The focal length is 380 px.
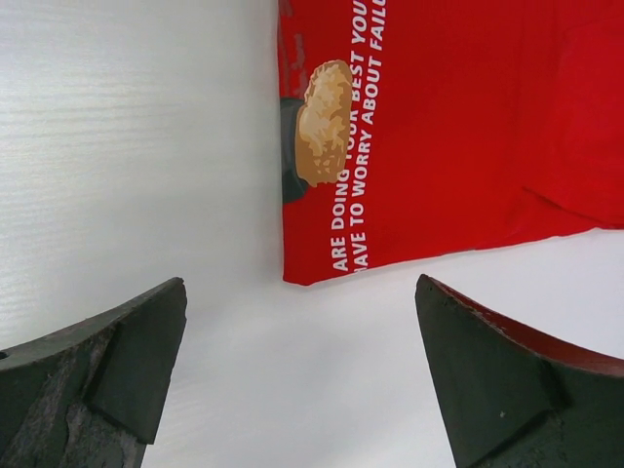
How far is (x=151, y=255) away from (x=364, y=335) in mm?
142

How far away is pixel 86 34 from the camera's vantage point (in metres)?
0.162

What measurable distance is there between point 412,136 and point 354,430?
0.653 ft

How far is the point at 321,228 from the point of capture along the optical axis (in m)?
0.212

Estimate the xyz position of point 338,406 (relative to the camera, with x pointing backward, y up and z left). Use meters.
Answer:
(-0.251, -0.111, -0.018)

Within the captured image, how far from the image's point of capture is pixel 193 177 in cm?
19.0

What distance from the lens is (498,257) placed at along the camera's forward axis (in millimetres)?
302

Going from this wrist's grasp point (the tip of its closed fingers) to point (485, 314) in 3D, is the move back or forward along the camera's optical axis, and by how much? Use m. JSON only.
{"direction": "back", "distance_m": 0.042}

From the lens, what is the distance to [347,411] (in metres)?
0.255

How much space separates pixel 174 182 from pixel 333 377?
0.155 metres

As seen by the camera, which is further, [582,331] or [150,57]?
[582,331]

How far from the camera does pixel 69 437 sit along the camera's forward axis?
0.075 meters

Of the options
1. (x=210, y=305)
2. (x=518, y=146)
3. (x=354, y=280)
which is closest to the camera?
(x=210, y=305)

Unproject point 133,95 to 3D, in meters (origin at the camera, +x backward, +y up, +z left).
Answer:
(-0.173, 0.065, 0.082)

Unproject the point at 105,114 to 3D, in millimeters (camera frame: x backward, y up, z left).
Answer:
(-169, 55, 92)

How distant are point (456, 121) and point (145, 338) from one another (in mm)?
228

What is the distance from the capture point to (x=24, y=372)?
0.065 metres

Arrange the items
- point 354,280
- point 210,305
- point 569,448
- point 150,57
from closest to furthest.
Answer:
point 569,448 → point 150,57 → point 210,305 → point 354,280

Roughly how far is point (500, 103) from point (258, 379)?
0.244 metres

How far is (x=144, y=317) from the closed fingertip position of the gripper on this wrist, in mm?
60

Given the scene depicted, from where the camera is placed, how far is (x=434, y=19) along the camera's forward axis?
22.6 centimetres

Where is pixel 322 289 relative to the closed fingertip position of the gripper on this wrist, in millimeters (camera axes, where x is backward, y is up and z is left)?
(-84, -11, -10)

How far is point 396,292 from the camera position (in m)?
0.259

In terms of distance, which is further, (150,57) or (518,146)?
(518,146)

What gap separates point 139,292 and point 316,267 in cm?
9.2

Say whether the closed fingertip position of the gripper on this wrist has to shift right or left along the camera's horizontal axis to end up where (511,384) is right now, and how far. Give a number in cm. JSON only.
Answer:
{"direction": "right", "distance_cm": 4.7}

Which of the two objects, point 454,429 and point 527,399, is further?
point 454,429
